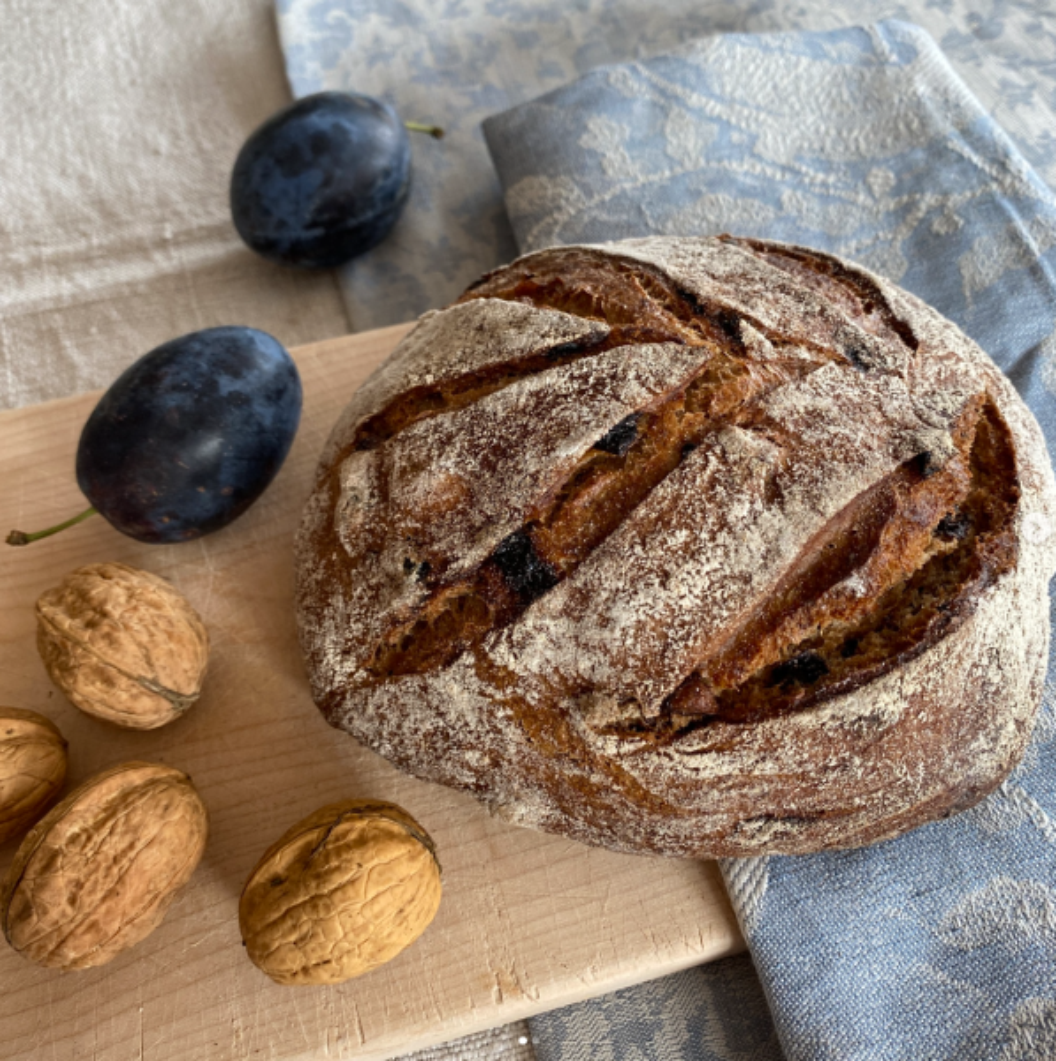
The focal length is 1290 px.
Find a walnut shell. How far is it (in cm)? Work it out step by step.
Location: (340, 893)
Endpoints: (250, 955), (427, 833)
Span in pixels = sqrt((427 - 250)^2 + (955 - 833)^2) = 215 px
True span ≈ 3.8 cm
Distance = focal length * true span / span in pixels = 1290 * 3.8 / 215 = 22.8 cm
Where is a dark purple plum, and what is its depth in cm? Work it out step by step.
Location: (191, 434)
Endpoints: (101, 513), (285, 351)
Span in pixels = sqrt((285 - 101)^2 + (513 - 351)^2) = 245 px
True span ≈ 5.0 cm
Distance = focal length * true span / span in pixels = 1290 * 5.0 / 245 = 26.3 cm
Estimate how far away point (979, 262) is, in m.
0.314
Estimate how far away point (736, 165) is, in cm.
33.7
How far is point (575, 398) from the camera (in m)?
0.230
